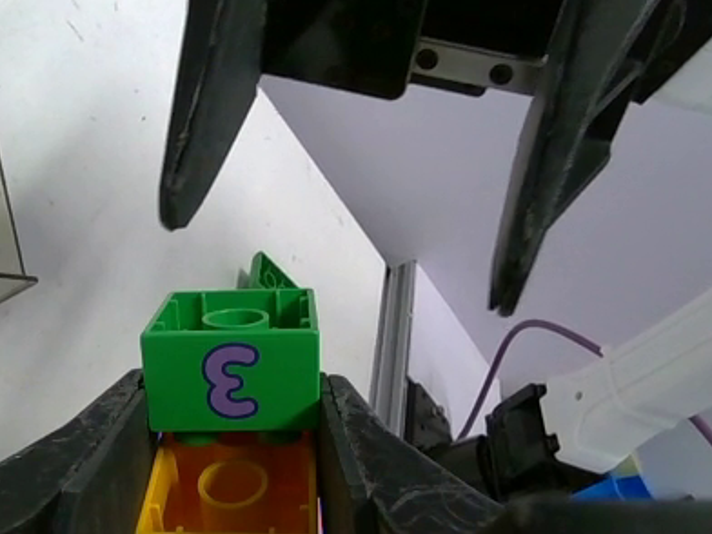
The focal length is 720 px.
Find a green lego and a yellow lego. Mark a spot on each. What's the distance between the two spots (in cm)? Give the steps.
Green lego: at (229, 355), depth ≈ 12.6 cm
Yellow lego: at (229, 527), depth ≈ 12.4 cm
Gap in the image plane ≈ 3.0 cm
Depth gap = 12.6 - 12.4 = 0.2 cm
Straight-line distance = √(gap in the image plane² + depth gap²) = √(3.0² + 0.2²) = 3.0 cm
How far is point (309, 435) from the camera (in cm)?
13.4
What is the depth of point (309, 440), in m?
0.133
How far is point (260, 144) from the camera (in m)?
0.618
